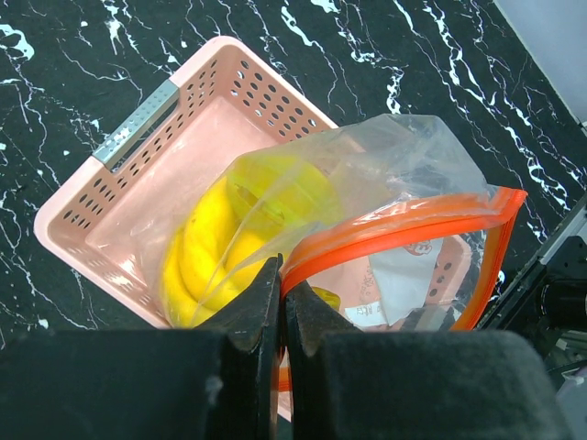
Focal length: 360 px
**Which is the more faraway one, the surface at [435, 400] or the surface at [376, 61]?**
The surface at [376, 61].

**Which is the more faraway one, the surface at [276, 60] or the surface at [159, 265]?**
The surface at [276, 60].

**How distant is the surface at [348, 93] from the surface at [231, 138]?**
5.9 inches.

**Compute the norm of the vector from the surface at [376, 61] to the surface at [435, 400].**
17.9 inches.

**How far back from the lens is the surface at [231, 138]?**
14.1 inches.

